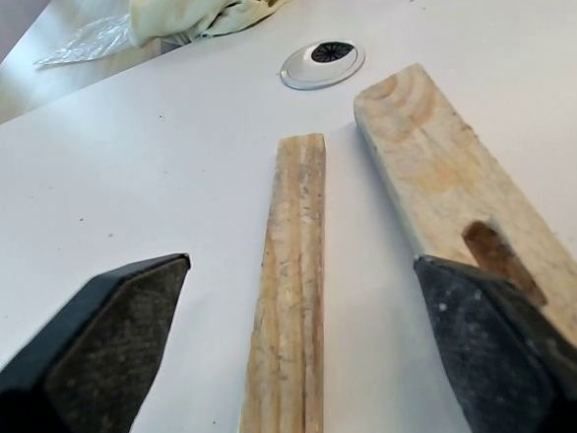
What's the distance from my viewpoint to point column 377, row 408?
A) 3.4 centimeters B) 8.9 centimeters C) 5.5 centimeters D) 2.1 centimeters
B
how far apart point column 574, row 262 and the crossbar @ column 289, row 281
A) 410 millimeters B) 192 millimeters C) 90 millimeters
C
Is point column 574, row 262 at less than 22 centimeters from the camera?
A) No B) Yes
B
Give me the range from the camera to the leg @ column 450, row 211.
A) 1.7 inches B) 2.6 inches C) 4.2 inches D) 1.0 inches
C
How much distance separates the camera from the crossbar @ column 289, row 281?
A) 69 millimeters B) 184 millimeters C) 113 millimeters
C
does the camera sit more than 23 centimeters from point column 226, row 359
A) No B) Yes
A
